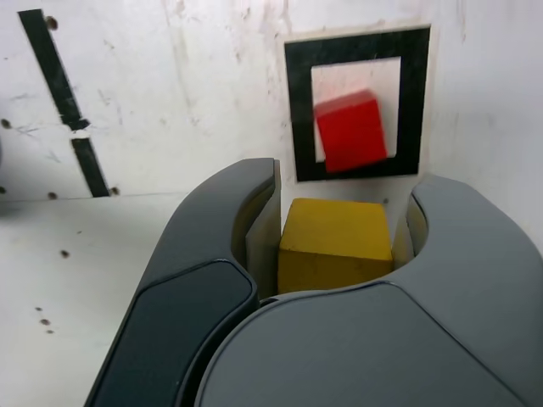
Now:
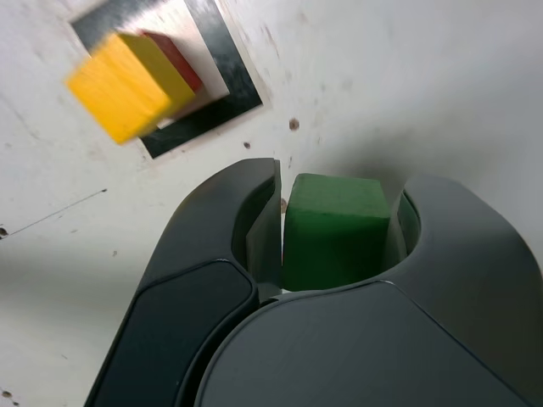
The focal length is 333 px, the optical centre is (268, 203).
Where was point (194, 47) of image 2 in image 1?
[392, 97]
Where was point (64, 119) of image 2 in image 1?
[231, 109]
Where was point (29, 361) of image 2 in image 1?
[81, 300]
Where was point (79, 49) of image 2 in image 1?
[281, 54]
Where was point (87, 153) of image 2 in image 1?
[238, 147]
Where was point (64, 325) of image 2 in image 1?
[133, 281]
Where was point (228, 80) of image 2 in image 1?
[406, 136]
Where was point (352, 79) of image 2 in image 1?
[510, 174]
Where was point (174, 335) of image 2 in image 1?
on the gripper
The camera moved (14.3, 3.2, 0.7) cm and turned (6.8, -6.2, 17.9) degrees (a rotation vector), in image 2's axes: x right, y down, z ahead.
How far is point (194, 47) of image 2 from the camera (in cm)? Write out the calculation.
Match in image 1: (392, 97)
Lens distortion: small
With the camera's turn undone = (392, 97) rotated by (-6.8, 6.2, -17.9) degrees = (395, 97)
Shift in x = 395 - 194 = 201 px
Pixels from centre = 395 - 268 = 127 px
Depth = (focal length * move right - pixels from centre * move ahead) / shift = (333 * 14.3 - 127 * 0.7) / 201 = (4761.9 - 88.9) / 201 = 4673 / 201 = 23.2 cm
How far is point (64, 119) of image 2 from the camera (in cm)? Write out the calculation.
Match in image 1: (231, 109)
Lens distortion: small
With the camera's turn undone = (231, 109) rotated by (-6.8, 6.2, -17.9) degrees = (247, 160)
Shift in x = 247 - 64 = 183 px
Pixels from centre = 247 - 268 = -21 px
Depth = (focal length * move right - pixels from centre * move ahead) / shift = (333 * 14.3 - (-21) * 0.7) / 183 = (4761.9 - (-14.7)) / 183 = 4776.6 / 183 = 26.1 cm
